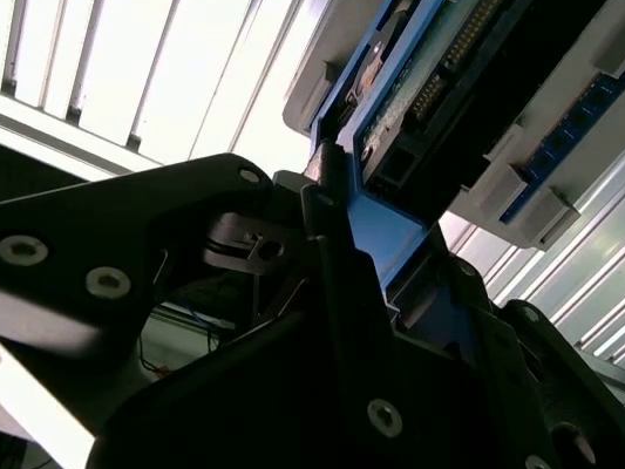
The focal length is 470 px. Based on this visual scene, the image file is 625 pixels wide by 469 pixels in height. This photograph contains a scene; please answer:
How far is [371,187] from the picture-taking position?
0.411 ft

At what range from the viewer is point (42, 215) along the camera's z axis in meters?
0.076

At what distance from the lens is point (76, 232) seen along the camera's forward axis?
7.5cm

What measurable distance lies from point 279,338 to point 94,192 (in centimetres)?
4.2

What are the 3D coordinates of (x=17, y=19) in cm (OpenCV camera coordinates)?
(-17.2, -12.5, 27.4)

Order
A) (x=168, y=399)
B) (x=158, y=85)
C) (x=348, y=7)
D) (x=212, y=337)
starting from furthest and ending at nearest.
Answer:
(x=212, y=337), (x=158, y=85), (x=348, y=7), (x=168, y=399)

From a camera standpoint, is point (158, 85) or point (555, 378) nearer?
point (555, 378)

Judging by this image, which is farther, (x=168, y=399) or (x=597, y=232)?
(x=597, y=232)

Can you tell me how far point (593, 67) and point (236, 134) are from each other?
223 millimetres

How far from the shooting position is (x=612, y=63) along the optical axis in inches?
9.77

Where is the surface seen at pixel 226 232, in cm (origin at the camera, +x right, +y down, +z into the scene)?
(-1.9, 0.0, 10.4)

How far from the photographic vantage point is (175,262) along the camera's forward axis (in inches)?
3.89

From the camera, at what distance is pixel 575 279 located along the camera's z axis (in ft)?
1.170

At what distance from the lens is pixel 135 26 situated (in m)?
0.273

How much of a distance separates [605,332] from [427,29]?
369 mm

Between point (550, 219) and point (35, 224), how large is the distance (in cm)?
29.8

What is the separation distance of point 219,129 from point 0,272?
253mm

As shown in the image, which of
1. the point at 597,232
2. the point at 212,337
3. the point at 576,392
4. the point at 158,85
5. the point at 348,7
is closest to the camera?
the point at 576,392

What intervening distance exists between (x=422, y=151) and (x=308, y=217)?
0.037m

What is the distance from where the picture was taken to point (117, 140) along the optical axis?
12.31 inches

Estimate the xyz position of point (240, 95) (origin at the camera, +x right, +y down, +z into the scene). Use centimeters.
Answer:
(-4.5, -8.7, 29.2)

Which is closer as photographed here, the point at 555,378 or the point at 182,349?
the point at 555,378

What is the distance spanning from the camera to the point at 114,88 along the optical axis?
29.4 centimetres
